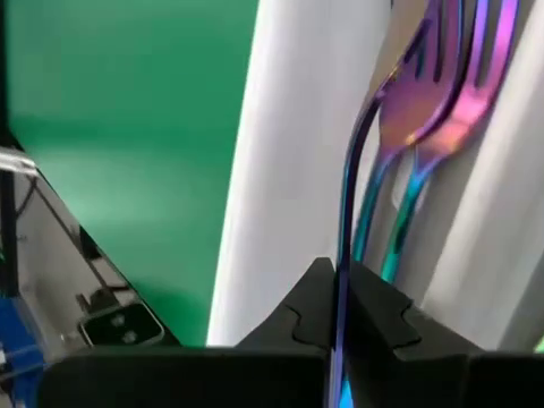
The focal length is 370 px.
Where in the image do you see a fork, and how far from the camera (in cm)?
[432,78], 9.9 cm

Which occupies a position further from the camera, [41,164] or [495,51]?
[41,164]

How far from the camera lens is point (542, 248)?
0.293ft

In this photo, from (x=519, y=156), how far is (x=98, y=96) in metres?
0.299

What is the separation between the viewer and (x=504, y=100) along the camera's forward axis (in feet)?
0.295

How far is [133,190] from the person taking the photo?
0.274 m

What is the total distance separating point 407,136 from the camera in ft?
0.346

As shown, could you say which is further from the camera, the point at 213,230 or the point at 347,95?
the point at 213,230

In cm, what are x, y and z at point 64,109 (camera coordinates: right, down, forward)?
(-19.5, -8.9, 35.8)

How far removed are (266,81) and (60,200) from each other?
38.3 centimetres

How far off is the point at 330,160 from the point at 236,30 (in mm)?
104

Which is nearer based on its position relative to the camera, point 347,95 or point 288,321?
point 288,321

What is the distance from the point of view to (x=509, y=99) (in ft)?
0.291

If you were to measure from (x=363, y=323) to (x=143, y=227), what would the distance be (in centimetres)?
22.4

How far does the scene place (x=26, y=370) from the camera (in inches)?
120.51

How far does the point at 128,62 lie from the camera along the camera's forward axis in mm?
257

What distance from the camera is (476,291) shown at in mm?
102

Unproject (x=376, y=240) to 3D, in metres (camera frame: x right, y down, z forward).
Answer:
(0.036, 0.013, 0.123)
